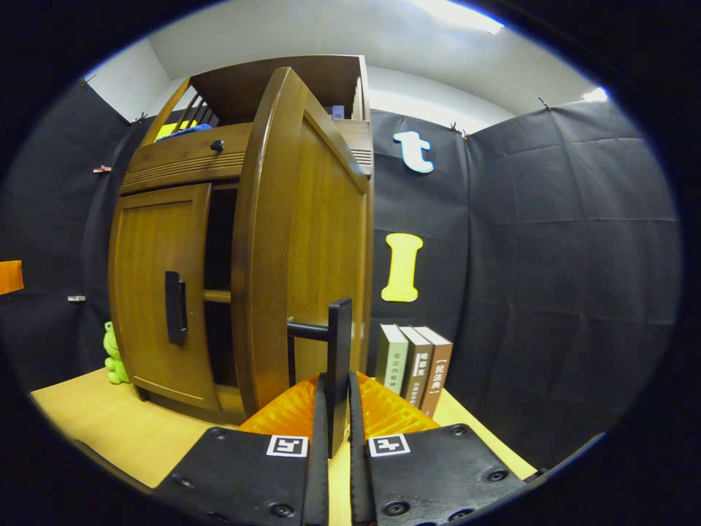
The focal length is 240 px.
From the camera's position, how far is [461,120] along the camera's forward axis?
1.403 m

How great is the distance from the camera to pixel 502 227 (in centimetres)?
89.6

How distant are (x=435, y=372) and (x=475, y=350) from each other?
671 millimetres

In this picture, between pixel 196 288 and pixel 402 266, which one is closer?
pixel 196 288

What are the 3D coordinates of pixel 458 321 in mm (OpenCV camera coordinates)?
(570, 337, 1101)

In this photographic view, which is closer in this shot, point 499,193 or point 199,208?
point 199,208

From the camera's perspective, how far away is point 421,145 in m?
1.052

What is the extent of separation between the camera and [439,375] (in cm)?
45.3

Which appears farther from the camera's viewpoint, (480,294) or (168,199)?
(480,294)

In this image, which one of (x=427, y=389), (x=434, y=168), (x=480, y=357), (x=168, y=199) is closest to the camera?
(x=168, y=199)

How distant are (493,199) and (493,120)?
1.452m

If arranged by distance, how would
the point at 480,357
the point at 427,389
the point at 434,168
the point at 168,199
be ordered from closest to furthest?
the point at 168,199, the point at 427,389, the point at 480,357, the point at 434,168

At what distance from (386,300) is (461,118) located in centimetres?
173.3

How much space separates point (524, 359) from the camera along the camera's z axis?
0.675 meters

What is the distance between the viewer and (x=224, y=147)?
0.353m

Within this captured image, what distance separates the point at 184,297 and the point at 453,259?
1109mm

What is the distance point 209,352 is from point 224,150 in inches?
17.27

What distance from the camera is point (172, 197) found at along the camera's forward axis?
1.097ft

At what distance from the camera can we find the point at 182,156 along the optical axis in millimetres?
340

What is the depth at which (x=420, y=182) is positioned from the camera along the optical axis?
1.052 meters

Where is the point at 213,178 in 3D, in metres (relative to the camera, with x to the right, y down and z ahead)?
(-0.242, -0.175, 0.345)

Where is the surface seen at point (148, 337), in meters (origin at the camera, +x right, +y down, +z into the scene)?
(-0.410, 0.171, 0.324)

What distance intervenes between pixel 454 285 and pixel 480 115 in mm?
1795
